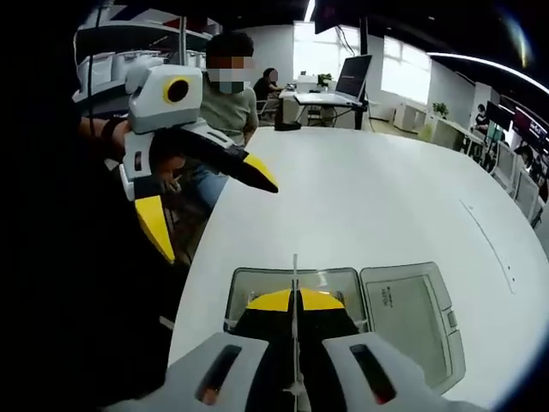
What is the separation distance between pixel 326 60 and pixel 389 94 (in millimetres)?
1883

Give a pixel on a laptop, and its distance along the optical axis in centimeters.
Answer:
(356, 76), 62.2 centimeters

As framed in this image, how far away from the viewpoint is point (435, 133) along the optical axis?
256.5 centimetres

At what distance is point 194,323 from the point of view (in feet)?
0.50

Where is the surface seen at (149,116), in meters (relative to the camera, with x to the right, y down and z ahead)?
(-0.124, -0.084, 0.111)

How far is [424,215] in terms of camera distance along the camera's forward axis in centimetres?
27.9

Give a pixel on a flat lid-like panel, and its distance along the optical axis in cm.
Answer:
(413, 317), 13.2 cm

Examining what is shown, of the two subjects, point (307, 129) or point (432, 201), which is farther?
point (307, 129)

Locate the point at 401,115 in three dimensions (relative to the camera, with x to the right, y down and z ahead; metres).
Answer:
(2.859, -2.392, 3.493)

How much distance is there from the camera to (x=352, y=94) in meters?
0.67

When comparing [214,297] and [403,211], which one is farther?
[403,211]

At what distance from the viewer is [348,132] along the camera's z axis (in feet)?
2.10

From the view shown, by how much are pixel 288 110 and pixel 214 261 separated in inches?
102.85

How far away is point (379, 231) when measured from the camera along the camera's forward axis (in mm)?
256

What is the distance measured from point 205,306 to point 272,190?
0.15 m

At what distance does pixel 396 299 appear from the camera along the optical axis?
0.15 m

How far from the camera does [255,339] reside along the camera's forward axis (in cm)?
5.5

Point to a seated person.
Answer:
[227,94]

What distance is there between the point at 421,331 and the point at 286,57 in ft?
16.25

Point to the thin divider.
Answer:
[294,266]

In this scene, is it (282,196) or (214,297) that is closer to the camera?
(214,297)
